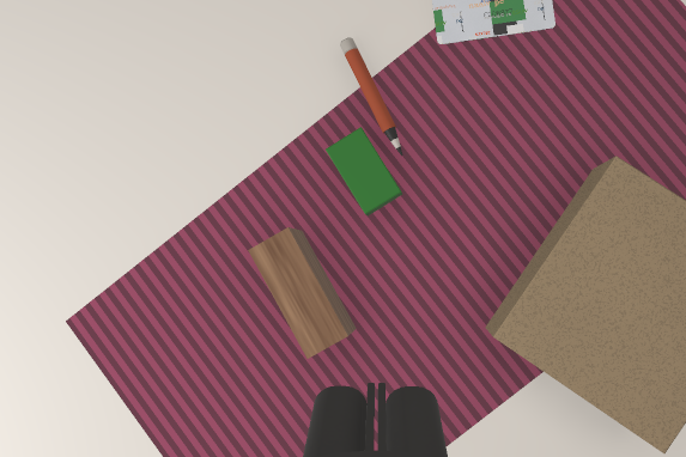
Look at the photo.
Input: Which way should the end effector shift to line up with the box at (637, 300), left or right?
A. right
B. left
Output: A
Input: right shift needed to reach the block at (302, 291)?
A. Yes
B. No
Output: B
Input: How much should the hand move up or down, in its own frame, to line up with the block at (364, 171)?
Output: Up: 1.2 cm.
Input: How far left or right, up or down, and forward or back must the fingertips move to reach the card at (492, 0)?
A. left: 8.4 cm / down: 13.1 cm / forward: 34.1 cm
B. right: 8.4 cm / down: 13.1 cm / forward: 34.1 cm
C. left: 8.4 cm / up: 13.1 cm / forward: 34.1 cm
D. right: 8.4 cm / up: 13.1 cm / forward: 34.1 cm
Output: D
Input: Calculate the end-effector-frame translation, excluding approach, that aligns the gripper with the pen at (370, 91).
A. left: 0.5 cm / up: 6.7 cm
B. left: 0.5 cm / down: 6.7 cm
Output: A
Input: The spot at (302, 248), relative to the gripper: left side or right side?
A. right
B. left
Output: B
Input: Which way must you shift to be aligned with the spot at (211, 4): left or right?
A. left
B. right
Output: A
Input: Current distance from fingertips to the spot at (295, 68)?
A. 76.0 cm
B. 35.7 cm
Output: B
